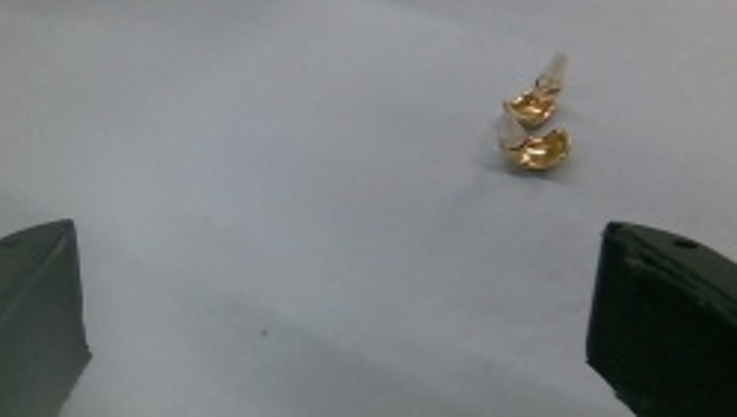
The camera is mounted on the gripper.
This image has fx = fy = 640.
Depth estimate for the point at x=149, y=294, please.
Approximately 14.0 centimetres

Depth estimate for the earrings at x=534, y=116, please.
Approximately 16.0 centimetres

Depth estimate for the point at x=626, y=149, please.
Approximately 15.8 centimetres

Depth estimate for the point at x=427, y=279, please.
Approximately 14.1 centimetres

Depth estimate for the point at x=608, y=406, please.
Approximately 12.5 centimetres

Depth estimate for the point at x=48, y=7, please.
Approximately 20.2 centimetres

